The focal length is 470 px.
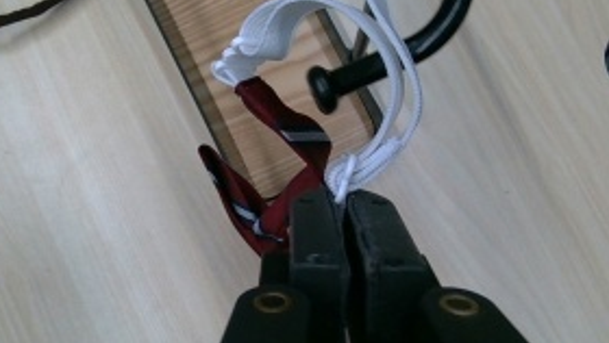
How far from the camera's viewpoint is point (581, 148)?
327 mm

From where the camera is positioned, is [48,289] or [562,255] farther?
[562,255]

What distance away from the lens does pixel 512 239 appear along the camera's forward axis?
1.042ft

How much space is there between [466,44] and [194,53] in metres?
0.184

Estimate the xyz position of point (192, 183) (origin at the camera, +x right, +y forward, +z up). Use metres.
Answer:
(-0.074, 0.308, -0.008)

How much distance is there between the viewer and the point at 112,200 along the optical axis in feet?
0.998

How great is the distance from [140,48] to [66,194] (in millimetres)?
108

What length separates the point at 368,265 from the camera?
3.03 inches

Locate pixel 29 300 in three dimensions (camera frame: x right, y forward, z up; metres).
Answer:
(-0.177, 0.294, -0.083)

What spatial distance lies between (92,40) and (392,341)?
0.309m

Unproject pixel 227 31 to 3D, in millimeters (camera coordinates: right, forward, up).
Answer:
(-51, 311, 91)

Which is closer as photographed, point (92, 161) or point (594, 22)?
point (92, 161)

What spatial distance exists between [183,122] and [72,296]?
0.133 meters

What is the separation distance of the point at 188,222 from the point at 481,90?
0.217 meters

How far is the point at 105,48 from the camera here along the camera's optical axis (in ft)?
1.034

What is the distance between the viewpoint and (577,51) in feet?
1.097

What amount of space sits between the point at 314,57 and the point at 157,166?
12.5 cm

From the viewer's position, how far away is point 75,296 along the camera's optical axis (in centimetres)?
29.6

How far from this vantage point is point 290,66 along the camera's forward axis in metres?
0.310

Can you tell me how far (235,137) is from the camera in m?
0.304

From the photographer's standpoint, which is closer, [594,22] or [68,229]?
[68,229]
